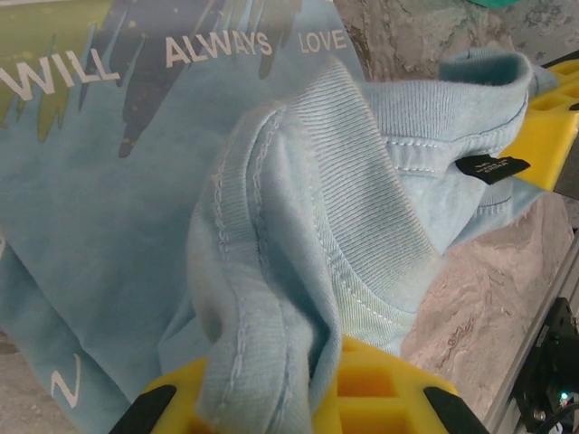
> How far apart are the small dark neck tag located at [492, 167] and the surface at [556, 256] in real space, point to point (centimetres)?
~50.4 cm
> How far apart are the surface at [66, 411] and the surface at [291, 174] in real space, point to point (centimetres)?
~12.8 cm
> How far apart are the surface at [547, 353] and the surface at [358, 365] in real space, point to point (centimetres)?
~46.3 cm
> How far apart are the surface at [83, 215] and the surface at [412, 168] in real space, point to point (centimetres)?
~12.1 cm
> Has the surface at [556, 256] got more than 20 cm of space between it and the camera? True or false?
True
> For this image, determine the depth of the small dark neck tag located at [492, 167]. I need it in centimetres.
~12.3 cm
